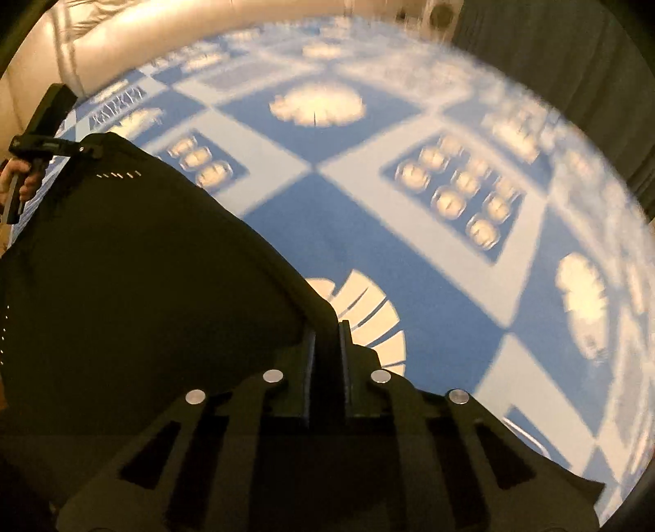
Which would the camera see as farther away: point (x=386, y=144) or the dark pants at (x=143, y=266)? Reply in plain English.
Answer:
From the camera's viewpoint, the farther of point (x=386, y=144) and the dark pants at (x=143, y=266) is point (x=386, y=144).
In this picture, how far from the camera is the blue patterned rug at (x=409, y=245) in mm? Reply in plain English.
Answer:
Seen from the camera, the blue patterned rug at (x=409, y=245) lies at a depth of 194mm.
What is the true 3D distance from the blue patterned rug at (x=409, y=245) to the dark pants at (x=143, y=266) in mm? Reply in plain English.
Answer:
Taking depth into account, the blue patterned rug at (x=409, y=245) and the dark pants at (x=143, y=266) are 213mm apart.
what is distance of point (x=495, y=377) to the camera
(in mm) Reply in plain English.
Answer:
In camera coordinates, point (x=495, y=377) has a depth of 144mm.
